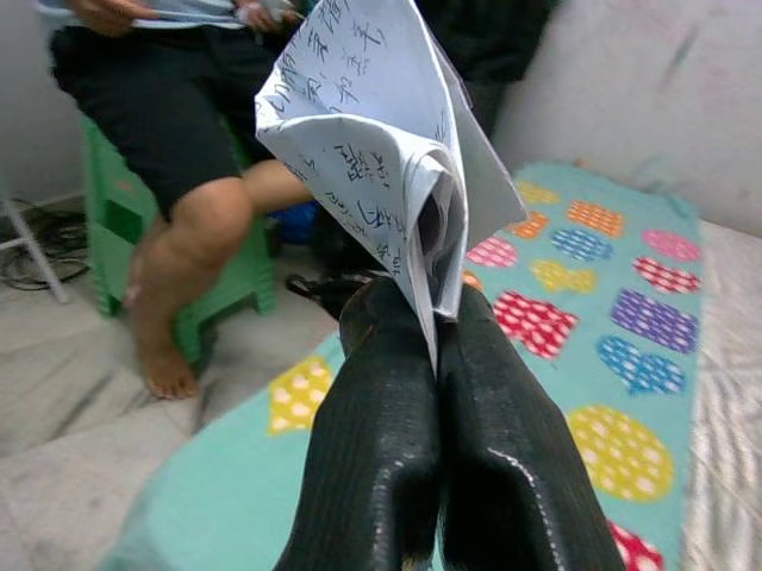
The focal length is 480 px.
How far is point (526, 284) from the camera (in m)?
0.829
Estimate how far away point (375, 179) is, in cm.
8.8
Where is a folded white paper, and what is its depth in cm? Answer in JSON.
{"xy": [370, 132], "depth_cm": 8.5}
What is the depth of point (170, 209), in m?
0.759
